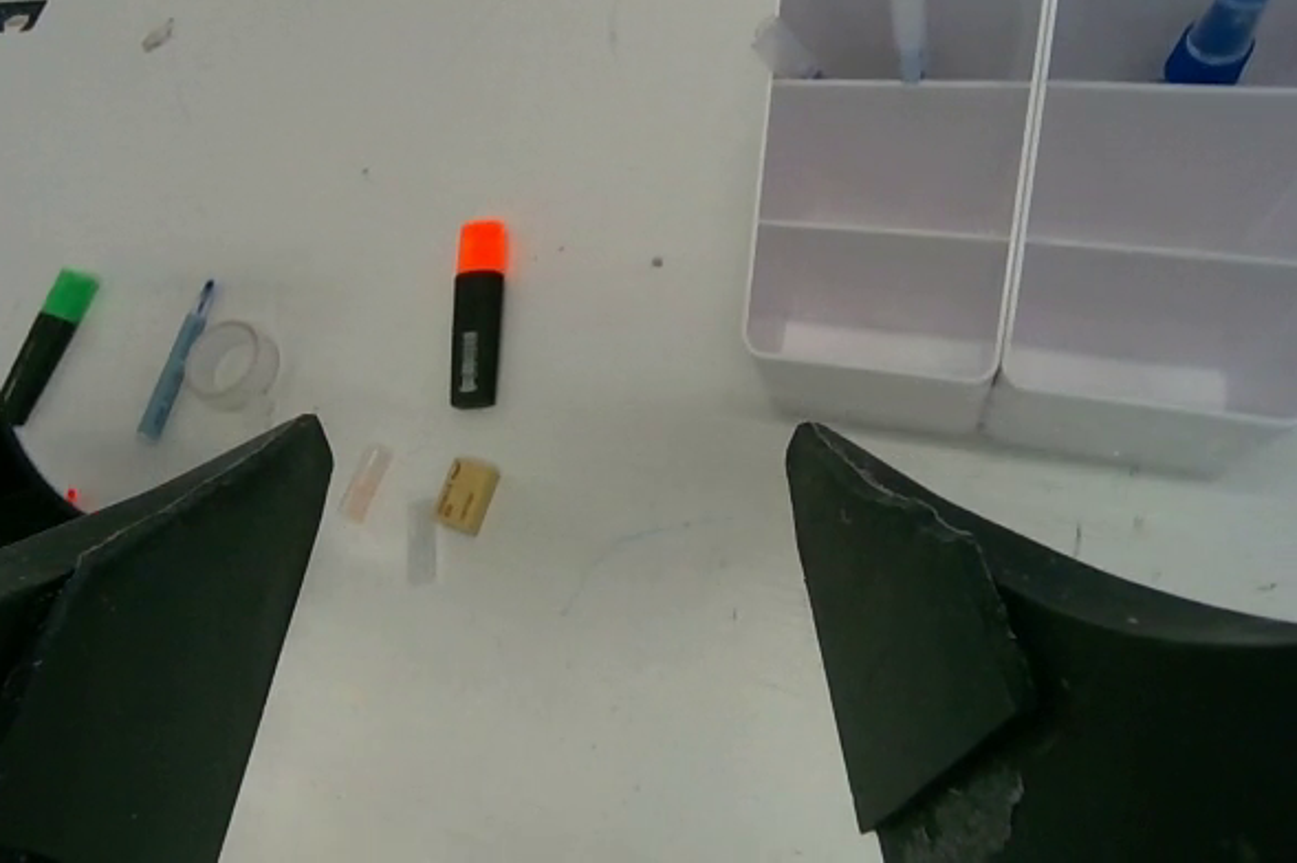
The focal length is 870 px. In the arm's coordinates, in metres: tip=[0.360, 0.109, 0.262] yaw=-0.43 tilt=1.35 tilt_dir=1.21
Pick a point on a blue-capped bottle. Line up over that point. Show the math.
Blue-capped bottle: pixel (1214, 31)
Going straight down, the gripper lands at: (765, 636)
Offset right in the image ≈ 0.180 m
Offset up in the image ≈ 0.169 m
Image right, in the arm's axes = (cos(yaw), sin(yaw)) = (cos(-0.43), sin(-0.43)) = (0.909, -0.417)
Image up, in the arm's axes = (-sin(yaw), cos(yaw)) = (0.417, 0.909)
Move = offset right · image right + offset up · image up = 0.180 · (0.909, -0.417) + 0.169 · (0.417, 0.909) = (0.234, 0.079) m
Goal = tip + move = (0.360, 0.109) + (0.234, 0.079) = (0.594, 0.188) m
Length of the move = √(0.234² + 0.079²) = 0.247 m
Lined up before the move (within 0.02 m)? 0.247 ≥ 0.02, so no
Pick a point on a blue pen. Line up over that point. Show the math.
Blue pen: pixel (175, 357)
Going straight down, the gripper lands at: (765, 636)
Offset right in the image ≈ -0.336 m
Offset up in the image ≈ 0.169 m
Image right, in the arm's axes = (cos(yaw), sin(yaw)) = (cos(-0.43), sin(-0.43)) = (0.909, -0.417)
Image up, in the arm's axes = (-sin(yaw), cos(yaw)) = (0.417, 0.909)
Move = offset right · image right + offset up · image up = -0.336 · (0.909, -0.417) + 0.169 · (0.417, 0.909) = (-0.235, 0.294) m
Goal = tip + move = (0.360, 0.109) + (-0.235, 0.294) = (0.125, 0.403) m
Length of the move = √((-0.235)² + 0.294²) = 0.376 m
Lined up before the move (within 0.02 m)? 0.376 ≥ 0.02, so no
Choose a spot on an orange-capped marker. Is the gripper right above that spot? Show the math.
Orange-capped marker: pixel (476, 315)
Going straight down, the gripper lands at: (765, 636)
Offset right in the image ≈ -0.135 m
Offset up in the image ≈ 0.165 m
Image right, in the arm's axes = (cos(yaw), sin(yaw)) = (cos(-0.43), sin(-0.43)) = (0.909, -0.417)
Image up, in the arm's axes = (-sin(yaw), cos(yaw)) = (0.417, 0.909)
Move = offset right · image right + offset up · image up = -0.135 · (0.909, -0.417) + 0.165 · (0.417, 0.909) = (-0.054, 0.206) m
Goal = tip + move = (0.360, 0.109) + (-0.054, 0.206) = (0.306, 0.315) m
Length of the move = √((-0.054)² + 0.206²) = 0.213 m
Lined up (within 0.02 m)? 0.213 ≥ 0.02, so no
